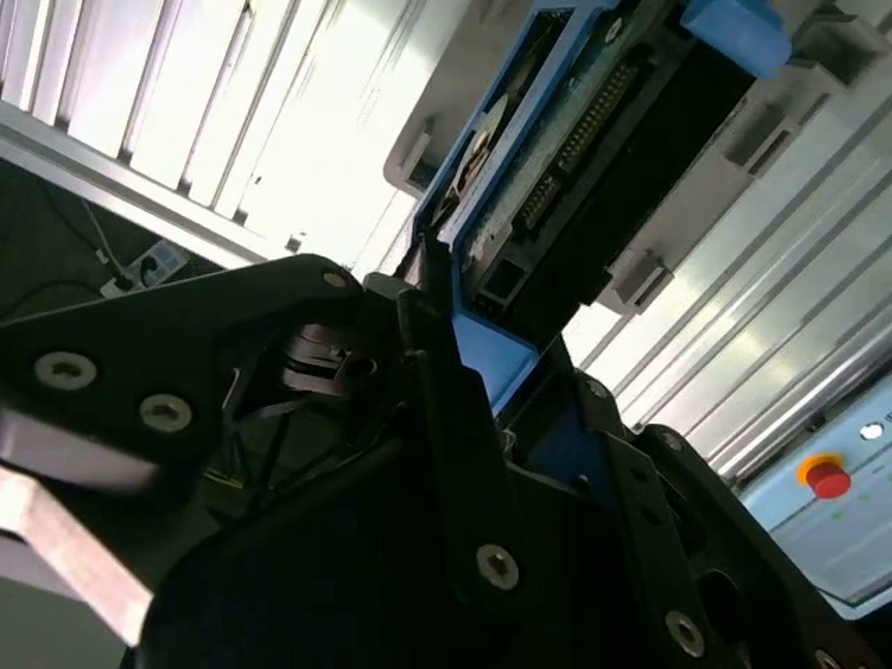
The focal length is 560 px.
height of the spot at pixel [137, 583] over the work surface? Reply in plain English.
Its height is 329 millimetres.

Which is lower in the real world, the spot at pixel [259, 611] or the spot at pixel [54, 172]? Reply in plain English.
It's the spot at pixel [54, 172].

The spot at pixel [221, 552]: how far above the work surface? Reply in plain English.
Its height is 325 millimetres.

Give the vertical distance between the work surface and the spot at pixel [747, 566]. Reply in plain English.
Its height is 304 millimetres.

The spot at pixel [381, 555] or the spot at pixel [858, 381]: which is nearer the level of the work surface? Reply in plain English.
The spot at pixel [858, 381] is lower.

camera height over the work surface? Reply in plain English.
It's 364 millimetres up.

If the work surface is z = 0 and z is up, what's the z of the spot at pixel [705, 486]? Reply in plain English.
It's 288 millimetres up.

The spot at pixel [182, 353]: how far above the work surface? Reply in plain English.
It's 302 millimetres up.

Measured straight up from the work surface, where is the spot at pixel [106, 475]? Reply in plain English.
Its height is 320 millimetres.

